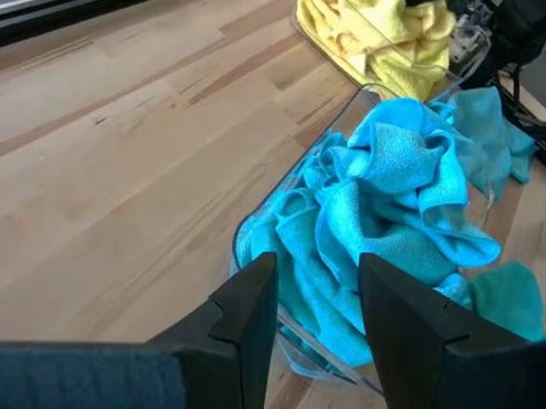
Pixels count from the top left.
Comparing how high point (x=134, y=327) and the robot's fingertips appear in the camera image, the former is lower.
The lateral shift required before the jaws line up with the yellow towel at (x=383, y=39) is 10 centimeters right.
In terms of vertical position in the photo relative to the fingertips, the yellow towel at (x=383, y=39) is further up.
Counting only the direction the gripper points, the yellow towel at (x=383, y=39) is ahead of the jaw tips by 40 centimeters.
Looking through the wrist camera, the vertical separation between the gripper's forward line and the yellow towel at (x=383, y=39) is 10 centimeters up.
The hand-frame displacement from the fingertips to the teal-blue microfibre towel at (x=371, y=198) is 5 centimeters right, 4 centimeters down and 18 centimeters forward.
